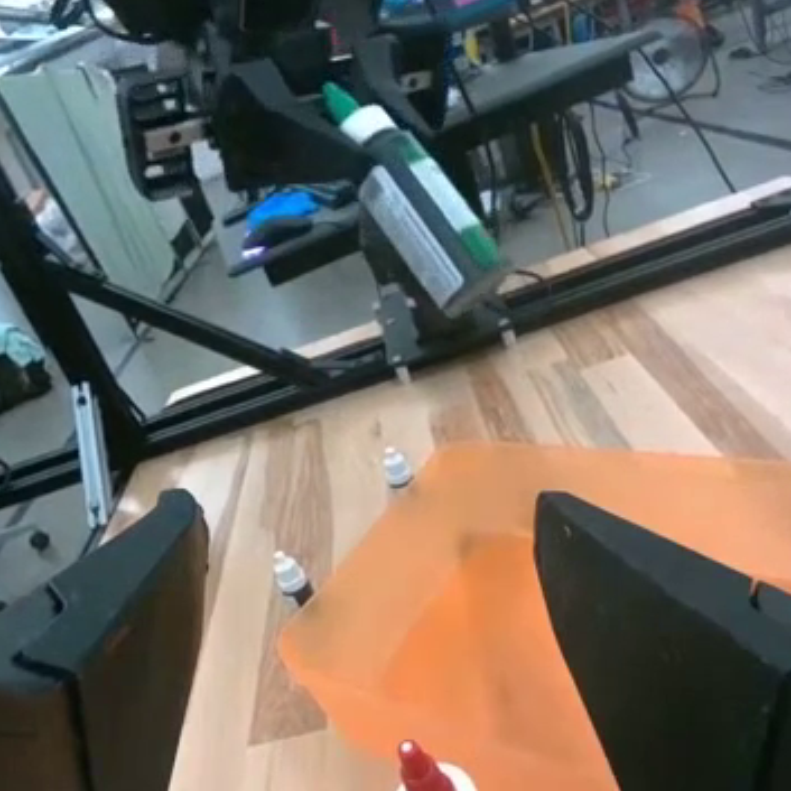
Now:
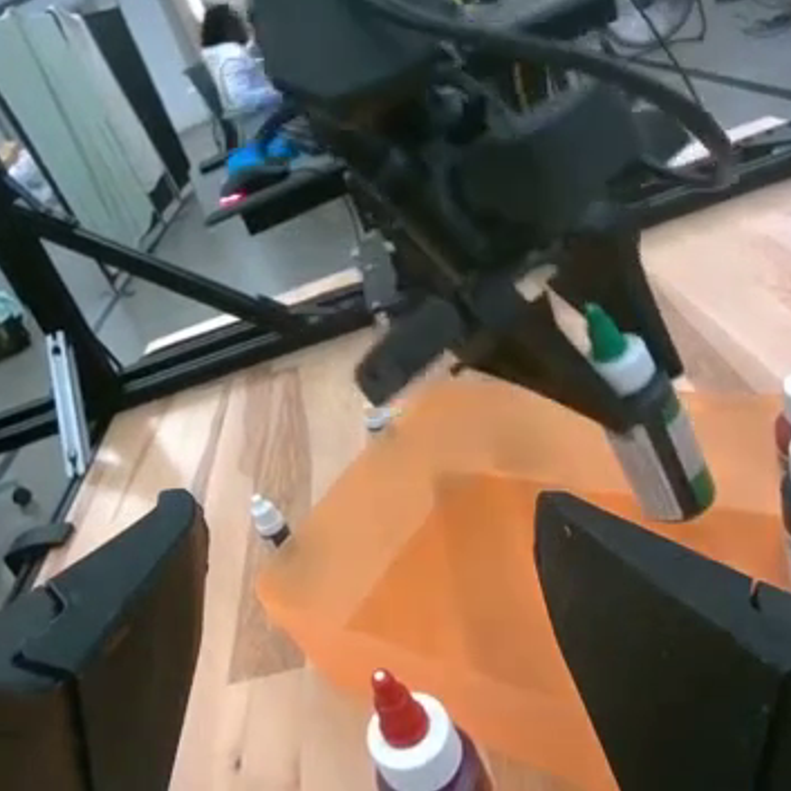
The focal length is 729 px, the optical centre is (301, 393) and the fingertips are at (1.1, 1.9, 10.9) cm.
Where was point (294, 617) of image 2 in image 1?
[316, 676]
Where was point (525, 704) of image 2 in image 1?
[551, 775]
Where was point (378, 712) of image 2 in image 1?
[405, 783]
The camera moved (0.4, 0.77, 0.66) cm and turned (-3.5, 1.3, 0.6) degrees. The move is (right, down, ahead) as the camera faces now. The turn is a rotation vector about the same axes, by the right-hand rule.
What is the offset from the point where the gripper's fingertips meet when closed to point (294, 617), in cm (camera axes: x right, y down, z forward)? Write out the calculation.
In image 1: (316, 676)
Lens distortion: small
Without the rotation = (316, 676) rotated by (3.5, -1.3, -0.6) degrees = (302, 626)
Shift in y = 626 - 617 = 9 px, too small to triangulate
Depth ≈ 34.3 cm
Right of the camera = (x - centre x) * depth / focal length = (294 - 301) * 34.3 / 729 = -0.3 cm
Down from the camera = (y - centre y) * depth / focal length = (617 - 393) * 34.3 / 729 = 10.5 cm
Offset = (right, down, depth) - fingertips = (-0.3, 10.5, 34.3) - (1.1, 1.9, 10.9) = (-1.4, 8.6, 23.4) cm
Is that point where the fingertips would close? no
